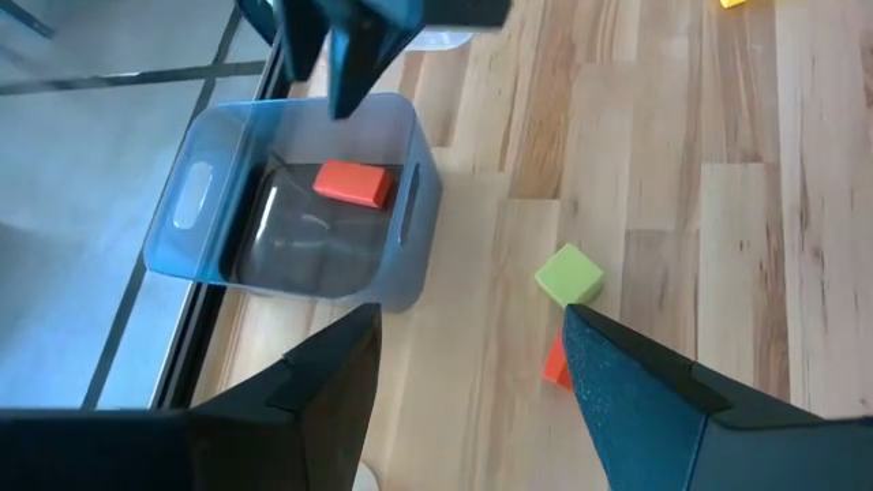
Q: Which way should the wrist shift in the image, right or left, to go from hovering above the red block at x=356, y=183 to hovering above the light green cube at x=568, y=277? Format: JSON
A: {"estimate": "right"}
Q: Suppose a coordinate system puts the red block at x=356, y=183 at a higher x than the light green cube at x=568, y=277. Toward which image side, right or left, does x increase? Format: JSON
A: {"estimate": "left"}
